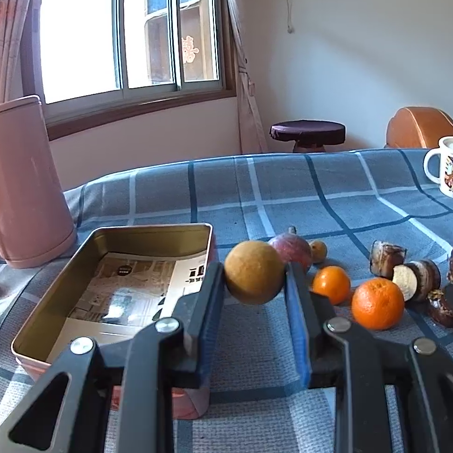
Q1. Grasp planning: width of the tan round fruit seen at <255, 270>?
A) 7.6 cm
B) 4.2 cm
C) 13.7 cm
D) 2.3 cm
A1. D

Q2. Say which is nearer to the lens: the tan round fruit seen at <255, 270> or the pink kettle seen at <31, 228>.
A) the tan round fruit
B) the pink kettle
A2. A

